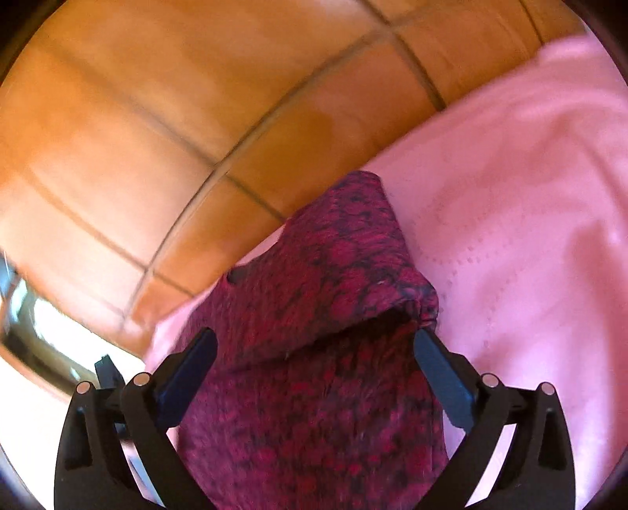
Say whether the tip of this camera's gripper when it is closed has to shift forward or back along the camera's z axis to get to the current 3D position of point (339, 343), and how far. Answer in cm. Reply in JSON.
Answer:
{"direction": "forward", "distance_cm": 5.0}

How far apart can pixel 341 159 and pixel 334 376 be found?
34.4 centimetres

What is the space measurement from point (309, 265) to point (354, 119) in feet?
0.88

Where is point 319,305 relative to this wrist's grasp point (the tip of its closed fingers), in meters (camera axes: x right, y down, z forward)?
(0.002, -0.002, 0.052)

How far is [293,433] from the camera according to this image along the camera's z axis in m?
0.15

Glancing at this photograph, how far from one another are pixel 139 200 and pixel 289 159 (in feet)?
1.04

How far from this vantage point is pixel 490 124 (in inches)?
7.60

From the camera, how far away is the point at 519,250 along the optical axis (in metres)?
0.13

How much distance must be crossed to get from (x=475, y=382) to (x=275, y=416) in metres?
0.17

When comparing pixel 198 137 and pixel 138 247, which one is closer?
pixel 198 137

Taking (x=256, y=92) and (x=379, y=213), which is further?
(x=256, y=92)

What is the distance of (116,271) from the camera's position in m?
0.51

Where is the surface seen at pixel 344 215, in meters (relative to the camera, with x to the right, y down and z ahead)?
(0.028, -0.041, 0.223)

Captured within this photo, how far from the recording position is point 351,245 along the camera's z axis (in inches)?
7.64

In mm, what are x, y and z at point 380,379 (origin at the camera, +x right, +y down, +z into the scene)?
(43, 78, 140)

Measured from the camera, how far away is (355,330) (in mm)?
177

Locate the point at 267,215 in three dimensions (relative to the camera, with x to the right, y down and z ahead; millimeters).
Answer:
(-92, -86, 464)

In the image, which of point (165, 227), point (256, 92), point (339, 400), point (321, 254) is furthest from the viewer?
point (165, 227)

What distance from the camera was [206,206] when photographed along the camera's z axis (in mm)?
430

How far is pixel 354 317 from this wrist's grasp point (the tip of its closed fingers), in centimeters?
3.4

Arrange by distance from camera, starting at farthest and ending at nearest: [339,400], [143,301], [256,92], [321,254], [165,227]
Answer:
1. [143,301]
2. [165,227]
3. [256,92]
4. [321,254]
5. [339,400]

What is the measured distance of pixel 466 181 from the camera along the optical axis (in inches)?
7.62

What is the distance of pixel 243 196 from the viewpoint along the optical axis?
16.87 inches

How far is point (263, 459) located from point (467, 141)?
0.38 metres

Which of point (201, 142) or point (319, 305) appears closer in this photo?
point (319, 305)

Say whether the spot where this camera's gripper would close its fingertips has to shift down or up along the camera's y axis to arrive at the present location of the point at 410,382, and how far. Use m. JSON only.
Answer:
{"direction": "down", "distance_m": 0.037}

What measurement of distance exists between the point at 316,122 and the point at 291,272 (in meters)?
0.26
